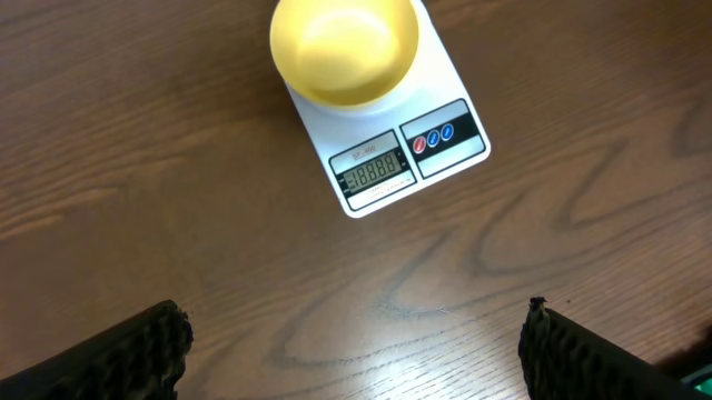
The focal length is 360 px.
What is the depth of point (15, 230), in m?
0.354
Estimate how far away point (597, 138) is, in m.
0.355
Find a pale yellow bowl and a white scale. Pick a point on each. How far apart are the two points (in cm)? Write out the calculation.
Pale yellow bowl: at (345, 42), depth ≈ 32.2 cm
White scale: at (396, 145), depth ≈ 33.7 cm
Gap in the image plane ≈ 10.1 cm
Depth gap = 33.7 - 32.2 = 1.5 cm
Straight-line distance = √(gap in the image plane² + depth gap²) = √(10.1² + 1.5²) = 10.2 cm
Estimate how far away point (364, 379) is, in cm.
33.7
